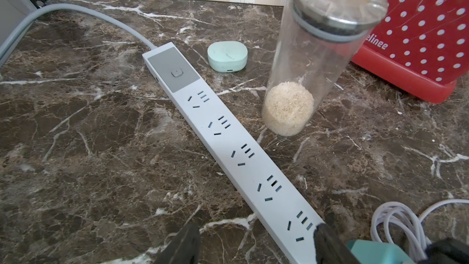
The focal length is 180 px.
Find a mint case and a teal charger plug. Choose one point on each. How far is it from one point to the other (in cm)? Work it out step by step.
Mint case: at (226, 56), depth ≈ 26.3 cm
Teal charger plug: at (383, 263), depth ≈ 12.3 cm
Gap in the image plane ≈ 22.4 cm
Depth gap = 26.3 - 12.3 = 14.0 cm
Distance = sqrt(gap in the image plane^2 + depth gap^2) = sqrt(22.4^2 + 14.0^2) = 26.4 cm
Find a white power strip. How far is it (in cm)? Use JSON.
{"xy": [245, 153], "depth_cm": 19.5}
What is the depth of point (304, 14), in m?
0.12
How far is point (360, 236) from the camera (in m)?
0.20
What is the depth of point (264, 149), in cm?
23.3
